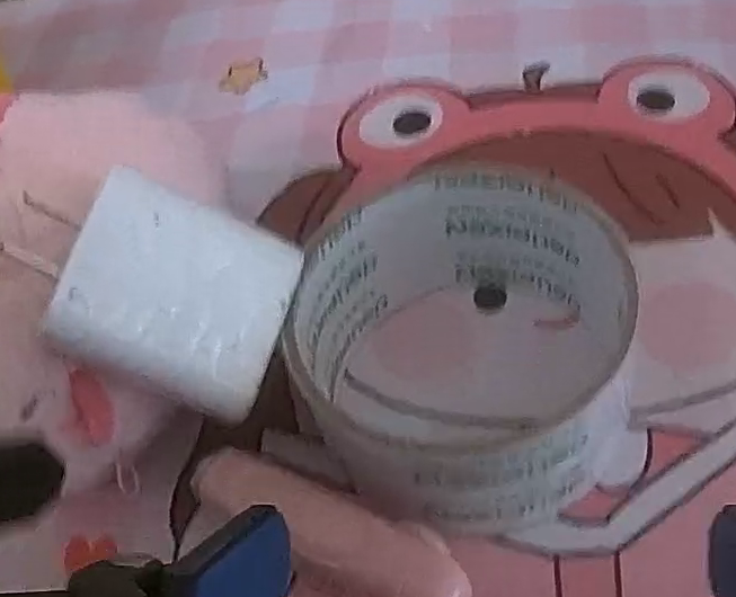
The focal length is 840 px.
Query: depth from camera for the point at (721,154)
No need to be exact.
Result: about 255 mm
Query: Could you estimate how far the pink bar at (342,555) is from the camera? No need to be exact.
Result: about 175 mm
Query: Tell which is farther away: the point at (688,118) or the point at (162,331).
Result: the point at (688,118)
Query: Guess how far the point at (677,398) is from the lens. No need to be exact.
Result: about 206 mm
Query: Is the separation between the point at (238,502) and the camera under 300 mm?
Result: yes
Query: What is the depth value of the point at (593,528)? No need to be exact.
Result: about 190 mm
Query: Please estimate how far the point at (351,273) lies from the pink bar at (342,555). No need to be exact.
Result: about 73 mm
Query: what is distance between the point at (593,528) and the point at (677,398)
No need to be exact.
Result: about 43 mm
